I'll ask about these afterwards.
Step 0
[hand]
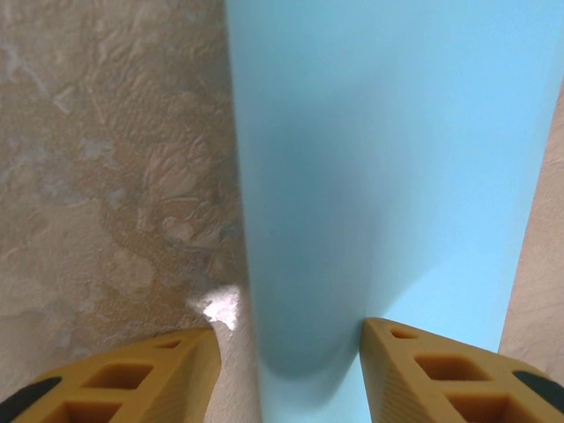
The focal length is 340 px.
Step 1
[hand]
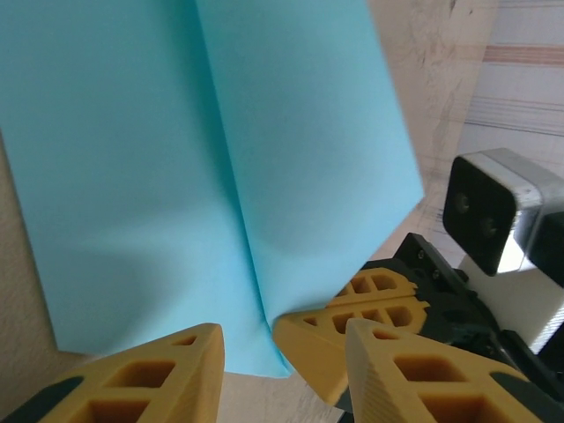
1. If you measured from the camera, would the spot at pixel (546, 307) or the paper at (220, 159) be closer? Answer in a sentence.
Between the spot at pixel (546, 307) and the paper at (220, 159), the one more in the foreground is the paper at (220, 159).
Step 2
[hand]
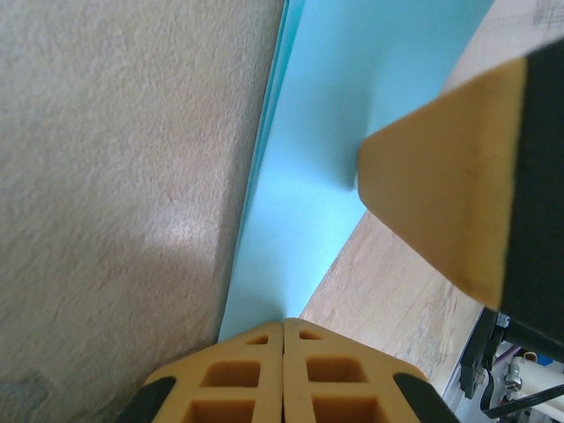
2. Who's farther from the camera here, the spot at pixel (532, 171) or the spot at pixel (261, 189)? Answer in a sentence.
Between the spot at pixel (261, 189) and the spot at pixel (532, 171), the one that lies farther from the camera is the spot at pixel (261, 189).
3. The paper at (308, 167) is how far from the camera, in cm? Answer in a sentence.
Measured from the camera, the paper at (308, 167) is 8.5 centimetres away.
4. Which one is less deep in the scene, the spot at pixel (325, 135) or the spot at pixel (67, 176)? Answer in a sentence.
Of the spot at pixel (325, 135) and the spot at pixel (67, 176), the shallower in depth is the spot at pixel (67, 176).
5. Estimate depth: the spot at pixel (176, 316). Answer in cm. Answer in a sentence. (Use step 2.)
The spot at pixel (176, 316) lies at roughly 7.1 centimetres from the camera.
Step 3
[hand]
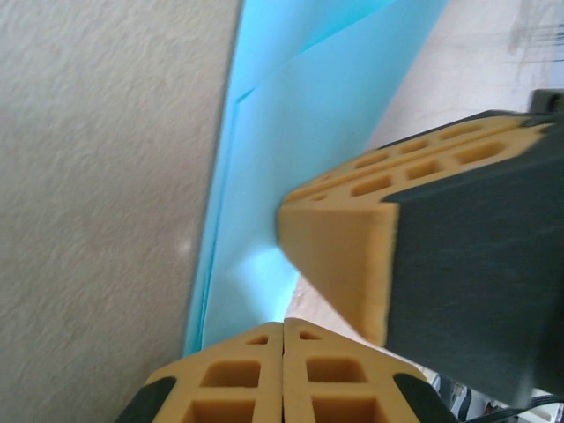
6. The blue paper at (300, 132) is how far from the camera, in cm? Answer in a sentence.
The depth of the blue paper at (300, 132) is 10.1 centimetres.
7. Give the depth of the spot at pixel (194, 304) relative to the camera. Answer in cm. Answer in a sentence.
From the viewpoint of this photo, the spot at pixel (194, 304) is 8.6 centimetres away.
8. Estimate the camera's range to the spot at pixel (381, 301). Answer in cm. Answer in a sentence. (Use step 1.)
The z-distance from the camera to the spot at pixel (381, 301) is 15.2 centimetres.
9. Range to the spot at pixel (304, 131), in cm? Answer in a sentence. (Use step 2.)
Seen from the camera, the spot at pixel (304, 131) lies at a depth of 8.2 centimetres.
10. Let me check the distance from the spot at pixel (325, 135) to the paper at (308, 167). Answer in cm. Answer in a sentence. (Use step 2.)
The straight-line distance between the spot at pixel (325, 135) and the paper at (308, 167) is 1.0 centimetres.
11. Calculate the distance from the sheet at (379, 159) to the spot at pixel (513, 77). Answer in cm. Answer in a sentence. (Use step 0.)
A straight line from the sheet at (379, 159) to the spot at pixel (513, 77) would be 4.0 centimetres long.
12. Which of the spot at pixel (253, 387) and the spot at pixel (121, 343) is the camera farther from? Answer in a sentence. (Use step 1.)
Between the spot at pixel (253, 387) and the spot at pixel (121, 343), the object deeper in the scene is the spot at pixel (253, 387).
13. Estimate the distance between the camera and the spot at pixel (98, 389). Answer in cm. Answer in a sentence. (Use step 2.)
From the lens, the spot at pixel (98, 389) is about 6.2 centimetres away.
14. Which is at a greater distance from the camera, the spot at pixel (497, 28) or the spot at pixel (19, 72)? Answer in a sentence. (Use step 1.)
Between the spot at pixel (497, 28) and the spot at pixel (19, 72), the more distant from the lens is the spot at pixel (497, 28).
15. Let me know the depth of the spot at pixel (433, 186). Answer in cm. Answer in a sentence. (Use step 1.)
The camera's distance to the spot at pixel (433, 186) comes out to 48.1 centimetres.
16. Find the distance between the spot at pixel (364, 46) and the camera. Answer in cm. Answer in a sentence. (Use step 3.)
Measured from the camera, the spot at pixel (364, 46) is 11.3 centimetres away.
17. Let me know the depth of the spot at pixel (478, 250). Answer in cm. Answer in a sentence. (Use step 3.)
Relative to the camera, the spot at pixel (478, 250) sits at a depth of 6.5 centimetres.
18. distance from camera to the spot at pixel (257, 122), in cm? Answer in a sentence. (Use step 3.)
Along the camera's viewing axis, the spot at pixel (257, 122) is 8.8 centimetres out.
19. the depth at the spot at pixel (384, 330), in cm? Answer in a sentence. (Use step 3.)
Along the camera's viewing axis, the spot at pixel (384, 330) is 7.7 centimetres out.
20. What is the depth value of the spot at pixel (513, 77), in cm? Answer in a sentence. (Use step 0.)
The depth at the spot at pixel (513, 77) is 8.4 centimetres.
